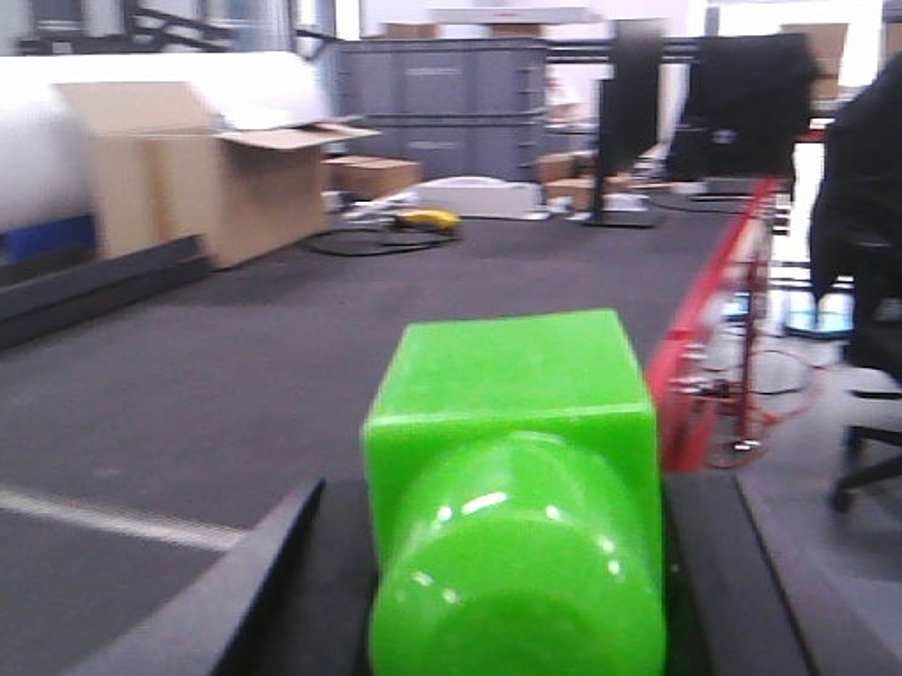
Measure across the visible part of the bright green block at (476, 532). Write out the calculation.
True size ≈ 3.1 cm
Opposite edges: (377, 536), (660, 526)
Size in the image = sqrt((660 - 377)^2 + (536 - 526)^2) = 283 px
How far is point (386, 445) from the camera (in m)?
0.096
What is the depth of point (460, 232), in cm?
200.5
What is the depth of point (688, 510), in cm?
10.3
